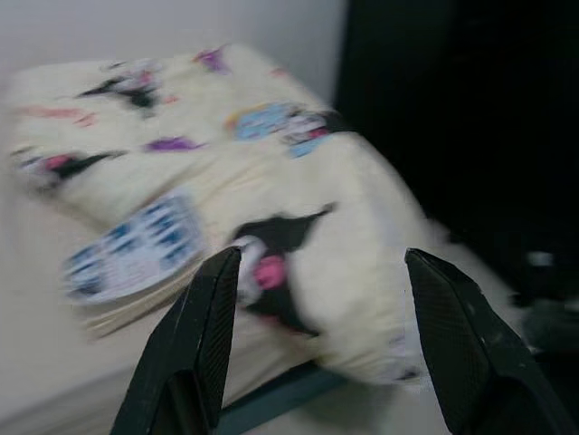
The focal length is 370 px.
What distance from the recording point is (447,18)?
0.85 meters

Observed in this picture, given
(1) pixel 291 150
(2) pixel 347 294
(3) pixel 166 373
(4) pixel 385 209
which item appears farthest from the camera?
(1) pixel 291 150

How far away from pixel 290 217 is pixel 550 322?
828mm

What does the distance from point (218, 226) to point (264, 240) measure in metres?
0.07

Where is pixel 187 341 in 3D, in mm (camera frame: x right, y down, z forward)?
(-20, 25, 73)

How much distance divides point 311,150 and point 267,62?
47.7 cm

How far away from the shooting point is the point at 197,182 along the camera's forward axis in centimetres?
56.9

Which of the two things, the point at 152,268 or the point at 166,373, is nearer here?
the point at 166,373

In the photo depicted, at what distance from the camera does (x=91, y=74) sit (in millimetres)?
853

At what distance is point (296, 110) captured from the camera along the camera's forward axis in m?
0.81

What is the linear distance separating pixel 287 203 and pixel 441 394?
0.44 meters

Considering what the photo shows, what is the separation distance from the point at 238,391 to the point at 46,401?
251mm

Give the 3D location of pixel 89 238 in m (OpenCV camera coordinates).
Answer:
(-0.309, 0.038, 0.570)

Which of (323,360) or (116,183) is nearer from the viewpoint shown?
(323,360)

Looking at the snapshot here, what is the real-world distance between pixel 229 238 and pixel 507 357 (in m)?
0.45

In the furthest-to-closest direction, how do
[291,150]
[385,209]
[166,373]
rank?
[291,150] → [385,209] → [166,373]

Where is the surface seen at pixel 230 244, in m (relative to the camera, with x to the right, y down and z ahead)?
(-0.078, 0.040, 0.491)

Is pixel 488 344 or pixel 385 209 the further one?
pixel 385 209

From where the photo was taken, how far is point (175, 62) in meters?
0.93

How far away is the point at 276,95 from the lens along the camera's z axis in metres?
0.86

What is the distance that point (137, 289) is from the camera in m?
0.45

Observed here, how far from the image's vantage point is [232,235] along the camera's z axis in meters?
0.50

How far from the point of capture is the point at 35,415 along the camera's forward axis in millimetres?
411
